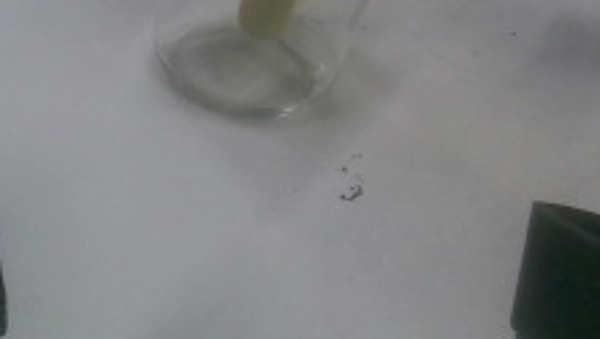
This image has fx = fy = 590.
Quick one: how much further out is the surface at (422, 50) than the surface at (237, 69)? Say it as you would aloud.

ten centimetres

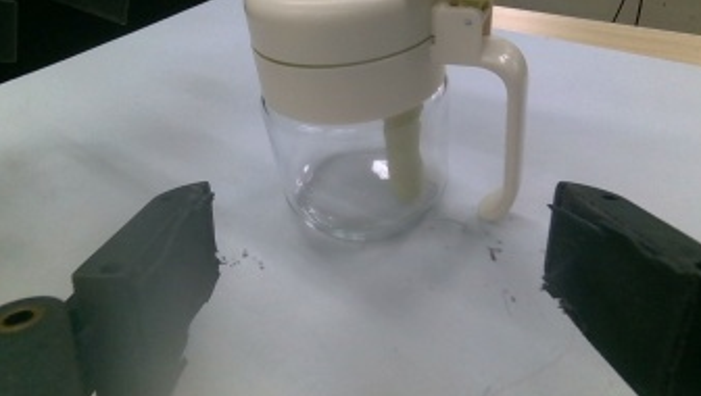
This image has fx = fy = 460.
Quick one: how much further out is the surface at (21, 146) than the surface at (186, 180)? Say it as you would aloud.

six centimetres

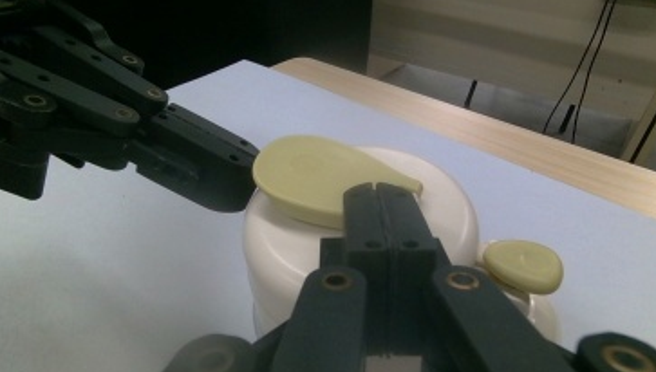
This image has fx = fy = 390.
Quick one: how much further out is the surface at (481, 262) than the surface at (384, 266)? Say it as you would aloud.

five centimetres

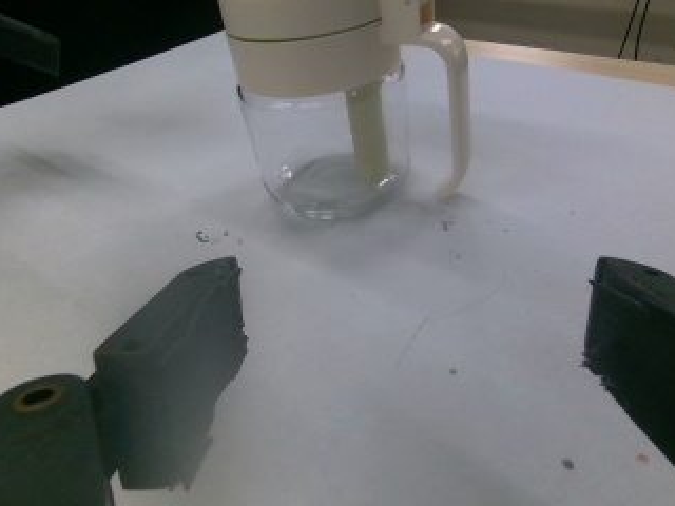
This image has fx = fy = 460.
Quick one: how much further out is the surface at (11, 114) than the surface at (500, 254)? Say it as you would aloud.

twenty-five centimetres

